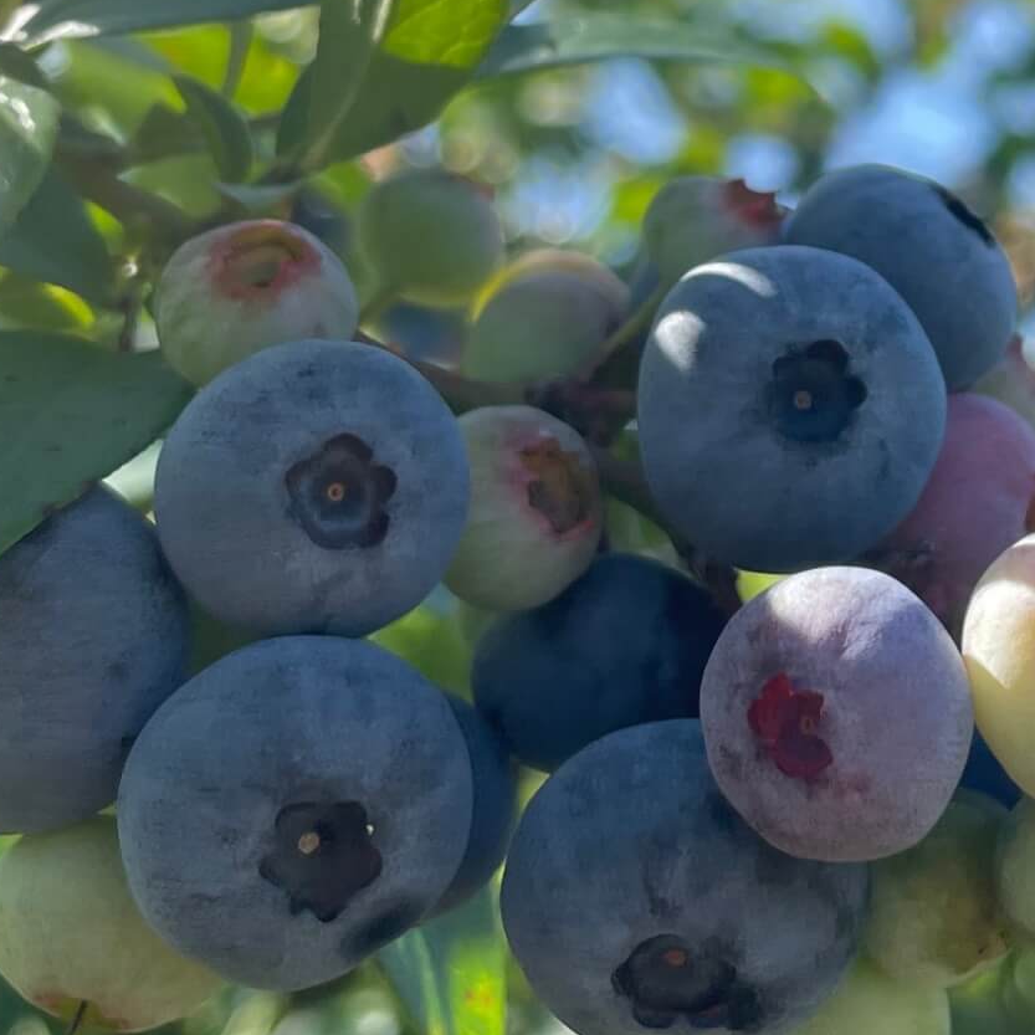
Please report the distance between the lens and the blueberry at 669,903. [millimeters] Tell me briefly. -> Its depth is about 113 mm.
